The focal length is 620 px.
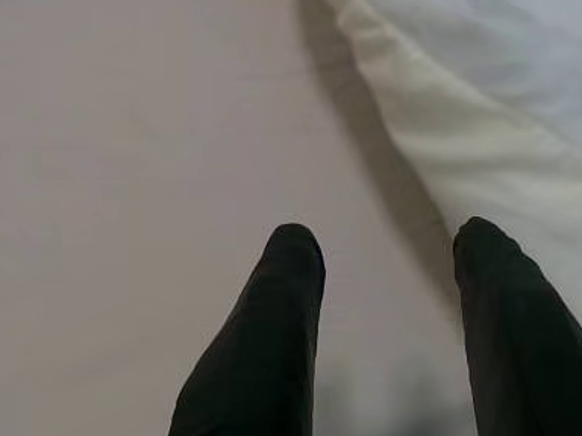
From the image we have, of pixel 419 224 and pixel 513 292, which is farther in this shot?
pixel 419 224

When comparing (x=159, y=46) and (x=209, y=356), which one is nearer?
(x=209, y=356)

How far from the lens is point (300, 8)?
367 millimetres

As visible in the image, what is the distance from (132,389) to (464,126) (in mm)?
182

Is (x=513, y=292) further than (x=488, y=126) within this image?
No

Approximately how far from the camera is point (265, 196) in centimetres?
31.0

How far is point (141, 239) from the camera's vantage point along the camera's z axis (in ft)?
1.02

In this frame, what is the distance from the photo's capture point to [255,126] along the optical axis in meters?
0.33

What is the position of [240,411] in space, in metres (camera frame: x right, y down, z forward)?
(-0.005, 0.020, 0.065)

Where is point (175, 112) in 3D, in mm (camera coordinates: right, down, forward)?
(-64, -59, 347)

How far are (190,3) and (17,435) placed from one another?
25.8 cm

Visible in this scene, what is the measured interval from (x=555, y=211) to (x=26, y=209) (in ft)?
0.87

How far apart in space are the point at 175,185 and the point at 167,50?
0.10m

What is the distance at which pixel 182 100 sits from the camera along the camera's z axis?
35.0 cm

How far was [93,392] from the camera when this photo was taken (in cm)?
28.2

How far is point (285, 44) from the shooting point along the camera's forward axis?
13.98 inches

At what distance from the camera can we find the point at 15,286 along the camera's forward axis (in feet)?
1.02

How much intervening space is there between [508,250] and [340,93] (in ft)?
0.82

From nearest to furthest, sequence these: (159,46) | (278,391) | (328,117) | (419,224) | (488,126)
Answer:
(278,391), (488,126), (419,224), (328,117), (159,46)

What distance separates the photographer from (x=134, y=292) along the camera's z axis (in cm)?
30.0

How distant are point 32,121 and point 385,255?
0.720 feet

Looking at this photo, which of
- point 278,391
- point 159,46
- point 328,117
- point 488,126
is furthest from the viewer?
point 159,46

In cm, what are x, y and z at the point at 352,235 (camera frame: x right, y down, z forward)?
(2.9, 0.8, 29.1)
